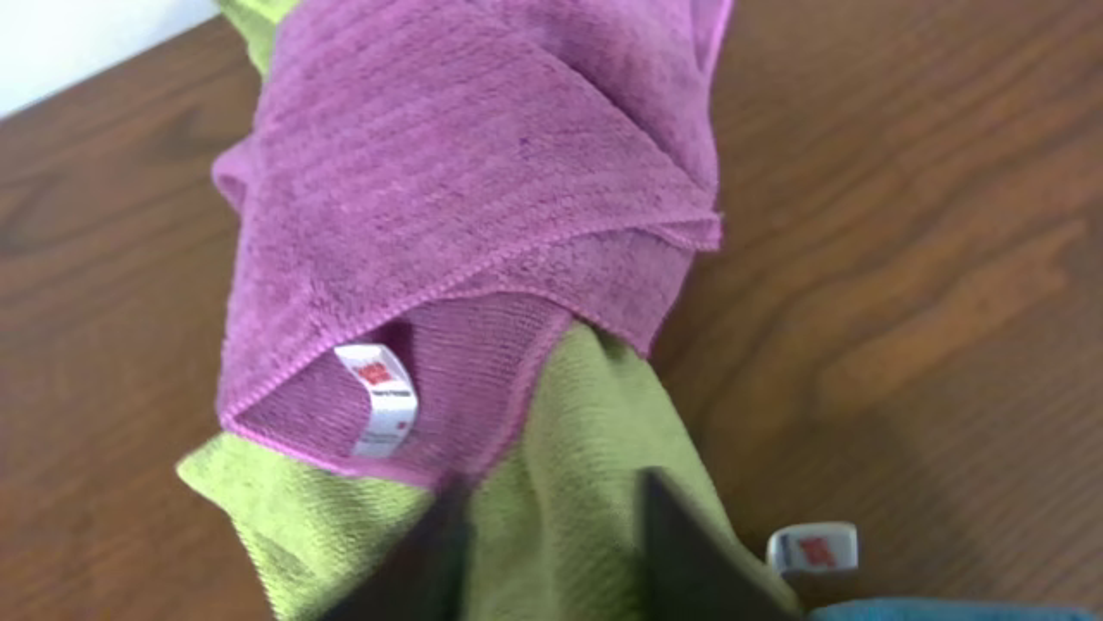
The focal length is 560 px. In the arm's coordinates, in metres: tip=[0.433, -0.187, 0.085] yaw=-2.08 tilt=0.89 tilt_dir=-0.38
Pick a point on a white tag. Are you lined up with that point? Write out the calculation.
White tag: pixel (369, 361)
Going straight down, the gripper lands at: (558, 522)
Gap right in the picture ≈ -0.057 m
Gap up in the picture ≈ 0.044 m
Picture right, in the arm's axes = (cos(yaw), sin(yaw)) = (cos(-2.08), sin(-2.08)) = (-0.487, -0.873)
Picture up, in the arm's axes = (-sin(yaw), cos(yaw)) = (0.873, -0.487)
Move = gap right × picture right + gap up × picture up = -0.057 × (-0.487, -0.873) + 0.044 × (0.873, -0.487) = (0.066, 0.028) m
Goal = tip + move = (0.433, -0.187) + (0.066, 0.028) = (0.499, -0.159) m
Distance to move = √(0.066² + 0.028²) = 0.072 m
Lined up (within 0.02 m)? 0.072 ≥ 0.02, so no
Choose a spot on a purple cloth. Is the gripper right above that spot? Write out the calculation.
Purple cloth: pixel (466, 180)
Going straight down, the gripper lands at: (558, 522)
Gap right in the picture ≈ -0.028 m
Gap up in the picture ≈ 0.094 m
Picture right, in the arm's axes = (cos(yaw), sin(yaw)) = (cos(-2.08), sin(-2.08)) = (-0.487, -0.873)
Picture up, in the arm's axes = (-sin(yaw), cos(yaw)) = (0.873, -0.487)
Move = gap right × picture right + gap up × picture up = -0.028 × (-0.487, -0.873) + 0.094 × (0.873, -0.487) = (0.096, -0.021) m
Goal = tip + move = (0.433, -0.187) + (0.096, -0.021) = (0.529, -0.208) m
Distance to move = √(0.096² + (-0.021)²) = 0.098 m
Lined up (within 0.02 m)? 0.098 ≥ 0.02, so no
